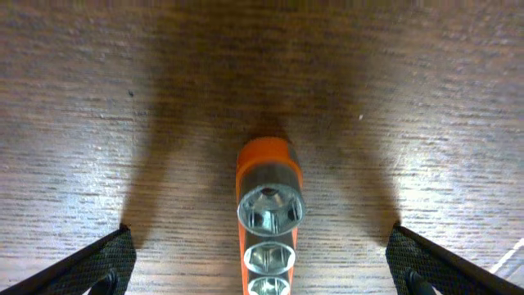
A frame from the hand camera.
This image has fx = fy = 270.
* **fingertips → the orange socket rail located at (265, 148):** 4.1 cm.
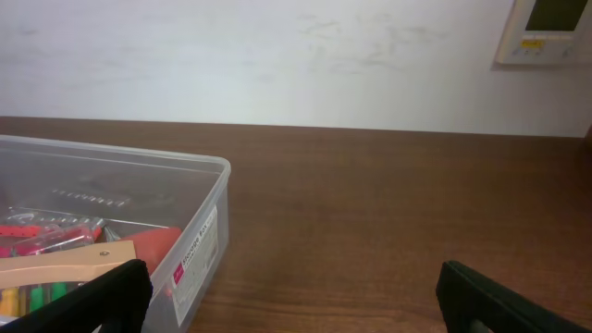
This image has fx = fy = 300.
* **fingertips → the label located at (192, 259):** 15.4 cm.
